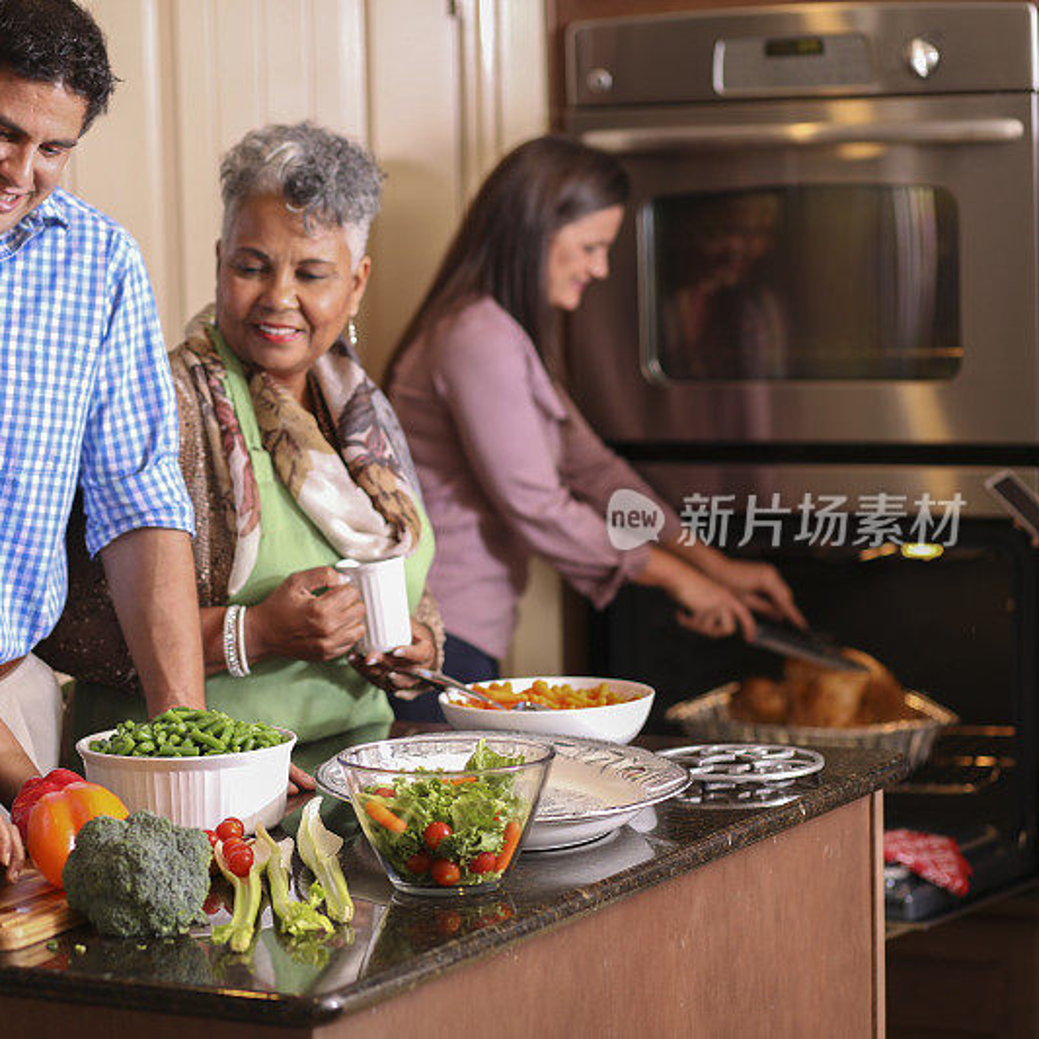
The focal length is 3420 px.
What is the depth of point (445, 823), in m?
3.370
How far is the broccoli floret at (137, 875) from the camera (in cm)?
324.3
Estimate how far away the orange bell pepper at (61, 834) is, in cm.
334.3
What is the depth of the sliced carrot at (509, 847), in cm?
338.1
